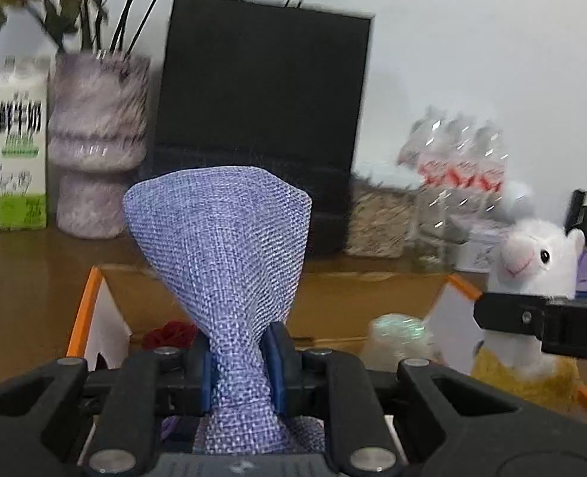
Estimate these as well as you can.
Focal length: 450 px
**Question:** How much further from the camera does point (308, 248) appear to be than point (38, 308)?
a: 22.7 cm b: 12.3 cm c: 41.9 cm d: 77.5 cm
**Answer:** a

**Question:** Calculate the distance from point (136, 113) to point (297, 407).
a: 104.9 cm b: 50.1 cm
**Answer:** b

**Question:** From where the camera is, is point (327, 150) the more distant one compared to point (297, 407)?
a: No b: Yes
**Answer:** b

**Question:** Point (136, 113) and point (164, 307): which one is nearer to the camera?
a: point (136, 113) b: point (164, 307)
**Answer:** b

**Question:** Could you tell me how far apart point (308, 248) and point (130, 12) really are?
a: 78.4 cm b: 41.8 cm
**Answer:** b

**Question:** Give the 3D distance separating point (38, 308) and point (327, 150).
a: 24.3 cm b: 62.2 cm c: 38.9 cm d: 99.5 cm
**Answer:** c

